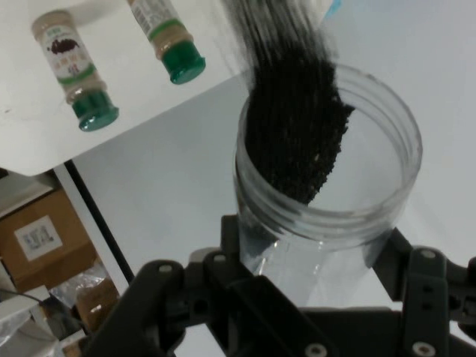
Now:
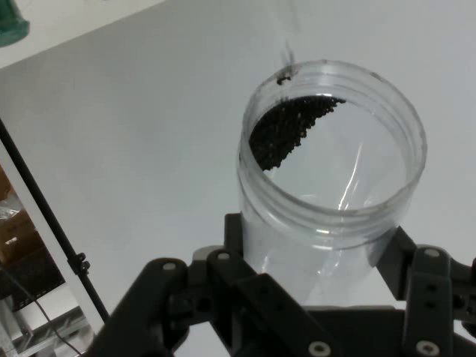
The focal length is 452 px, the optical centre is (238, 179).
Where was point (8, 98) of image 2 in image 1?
[97, 174]
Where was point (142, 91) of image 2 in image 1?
[213, 161]
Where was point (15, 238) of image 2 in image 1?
[99, 306]
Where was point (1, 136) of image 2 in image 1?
[91, 208]
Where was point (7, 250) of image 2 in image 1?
[91, 317]
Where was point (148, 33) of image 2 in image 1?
[219, 109]
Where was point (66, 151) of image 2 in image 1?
[146, 220]
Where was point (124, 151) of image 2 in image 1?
[198, 218]
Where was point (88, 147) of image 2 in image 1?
[165, 215]
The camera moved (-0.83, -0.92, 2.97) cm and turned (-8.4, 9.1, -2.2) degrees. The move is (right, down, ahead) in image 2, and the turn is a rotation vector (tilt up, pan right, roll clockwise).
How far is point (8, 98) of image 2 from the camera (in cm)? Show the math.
In image 1: (97, 174)
Lens distortion: small
Corrected for the turn = (97, 174) rotated by (8.4, -9.1, 2.2) degrees = (12, 97)
Shift in x = 12 - 8 = 4 px, too small to triangulate
Depth ≈ 102.4 cm
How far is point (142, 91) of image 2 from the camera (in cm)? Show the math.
In image 1: (213, 161)
Lens distortion: small
Corrected for the turn = (213, 161) rotated by (8.4, -9.1, 2.2) degrees = (141, 90)
Shift in x = 141 - 142 = -1 px, too small to triangulate
Depth ≈ 100.5 cm
